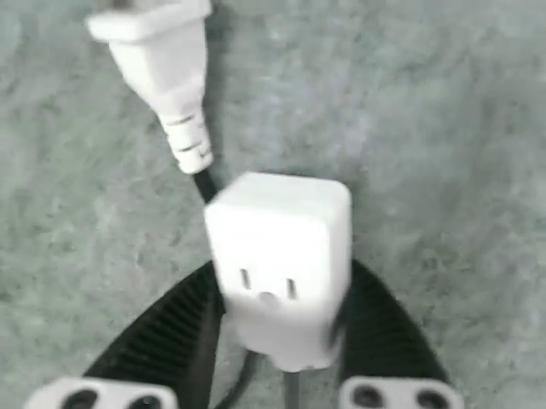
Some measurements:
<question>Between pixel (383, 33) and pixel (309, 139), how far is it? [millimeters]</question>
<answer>around 30 mm</answer>
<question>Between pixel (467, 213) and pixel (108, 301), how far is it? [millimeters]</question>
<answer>around 111 mm</answer>
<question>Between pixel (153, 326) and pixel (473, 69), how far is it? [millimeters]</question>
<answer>around 100 mm</answer>
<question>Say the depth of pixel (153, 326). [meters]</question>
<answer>around 0.093 m</answer>
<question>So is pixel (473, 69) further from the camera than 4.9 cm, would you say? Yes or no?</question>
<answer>yes</answer>
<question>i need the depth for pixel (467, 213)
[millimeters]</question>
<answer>around 114 mm</answer>
